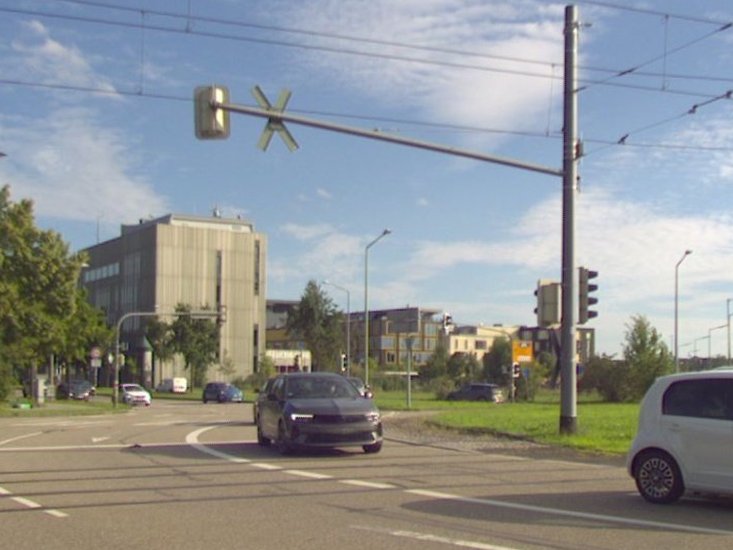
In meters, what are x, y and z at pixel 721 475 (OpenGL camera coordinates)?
(3.67, -2.02, -10.52)

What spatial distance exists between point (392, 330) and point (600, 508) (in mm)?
40129

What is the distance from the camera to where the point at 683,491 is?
10917 millimetres

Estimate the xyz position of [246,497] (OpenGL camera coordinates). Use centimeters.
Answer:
(-143, -257, -1195)

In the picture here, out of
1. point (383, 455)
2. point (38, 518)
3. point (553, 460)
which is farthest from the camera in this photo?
point (383, 455)

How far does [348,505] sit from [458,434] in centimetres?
1240

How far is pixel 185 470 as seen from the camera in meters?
16.0

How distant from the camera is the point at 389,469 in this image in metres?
15.7

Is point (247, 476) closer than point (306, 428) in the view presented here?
Yes

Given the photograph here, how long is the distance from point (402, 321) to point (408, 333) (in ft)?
2.23

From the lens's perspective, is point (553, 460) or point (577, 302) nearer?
point (553, 460)

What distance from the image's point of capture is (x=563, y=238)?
2097 centimetres

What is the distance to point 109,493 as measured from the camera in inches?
501

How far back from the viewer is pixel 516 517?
10.3 meters

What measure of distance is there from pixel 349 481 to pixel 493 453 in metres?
5.20

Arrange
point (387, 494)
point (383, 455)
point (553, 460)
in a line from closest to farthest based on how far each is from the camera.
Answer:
1. point (387, 494)
2. point (553, 460)
3. point (383, 455)

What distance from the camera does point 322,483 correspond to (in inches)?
532

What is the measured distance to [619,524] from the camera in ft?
31.8

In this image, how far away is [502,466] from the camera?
52.5ft

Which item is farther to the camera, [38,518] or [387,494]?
[387,494]

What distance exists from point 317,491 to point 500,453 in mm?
6555

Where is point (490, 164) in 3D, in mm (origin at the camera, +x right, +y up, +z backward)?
(2461, 2102, -20437)

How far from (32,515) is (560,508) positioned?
5583 millimetres
